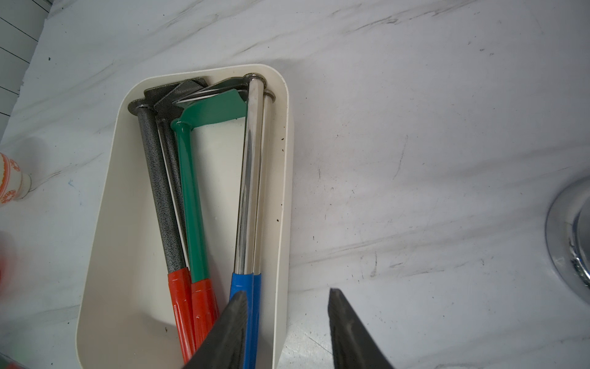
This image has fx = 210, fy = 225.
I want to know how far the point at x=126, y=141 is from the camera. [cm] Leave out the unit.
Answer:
30.8
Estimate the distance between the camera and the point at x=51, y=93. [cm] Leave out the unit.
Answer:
45.3
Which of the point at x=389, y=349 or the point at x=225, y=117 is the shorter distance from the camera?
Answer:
point at x=389, y=349
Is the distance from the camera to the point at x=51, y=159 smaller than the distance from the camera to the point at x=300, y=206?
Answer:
No
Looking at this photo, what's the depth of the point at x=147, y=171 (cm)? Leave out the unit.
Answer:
33.9
